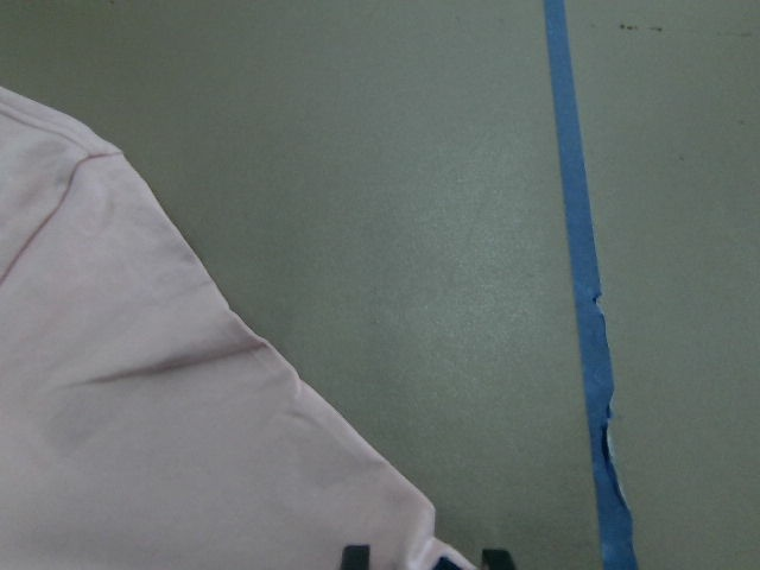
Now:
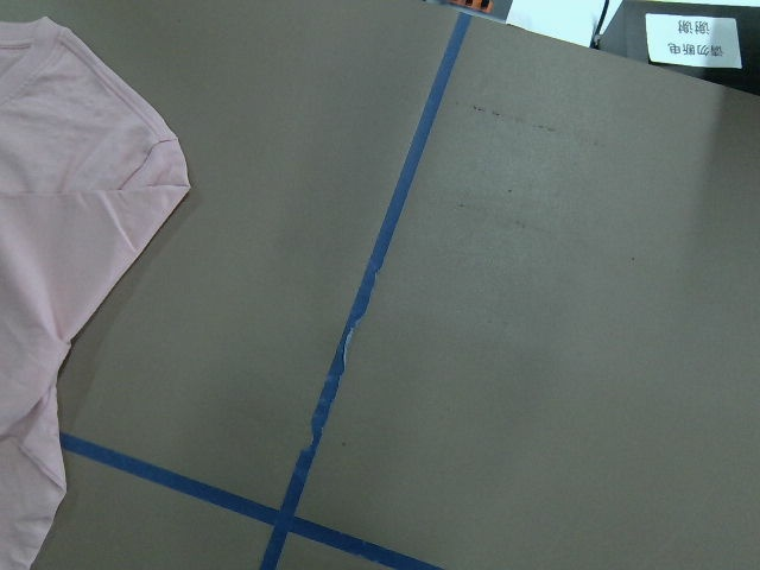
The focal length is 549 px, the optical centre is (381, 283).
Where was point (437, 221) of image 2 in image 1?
[658, 189]
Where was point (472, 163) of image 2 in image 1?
[661, 95]
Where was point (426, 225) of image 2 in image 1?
[643, 198]
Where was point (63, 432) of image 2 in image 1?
out of view
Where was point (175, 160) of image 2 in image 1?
[123, 185]
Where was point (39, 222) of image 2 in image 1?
out of view
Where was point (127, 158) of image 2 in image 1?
[25, 199]
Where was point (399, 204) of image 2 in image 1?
[579, 176]
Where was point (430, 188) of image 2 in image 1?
[617, 141]
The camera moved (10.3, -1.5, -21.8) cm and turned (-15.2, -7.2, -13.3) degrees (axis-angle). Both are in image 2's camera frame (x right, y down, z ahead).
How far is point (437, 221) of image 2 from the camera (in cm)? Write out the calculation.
Match in image 1: (658, 189)
Lens distortion: small
With the camera's turn undone = (658, 189) rotated by (15.2, 7.2, 13.3) degrees = (811, 103)
Parallax in x = 811 − 437 = 374 px
Pixels from centre = 811 − 381 = 430 px
Depth = (focal length × move right − pixels from centre × move ahead) / parallax = (549 × 10.3 − 430 × (-21.8)) / 374 = (5654.7 − (-9374)) / 374 = 15028.7 / 374 = 40.2 cm
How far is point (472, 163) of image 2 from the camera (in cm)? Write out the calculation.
Match in image 1: (661, 95)
Lens distortion: small
With the camera's turn undone = (661, 95) rotated by (15.2, 7.2, 13.3) degrees = (863, -14)
Parallax in x = 863 − 472 = 391 px
Pixels from centre = 863 − 381 = 482 px
Depth = (focal length × move right − pixels from centre × move ahead) / parallax = (549 × 10.3 − 482 × (-21.8)) / 391 = (5654.7 − (-10507.6)) / 391 = 16162.3 / 391 = 41.3 cm
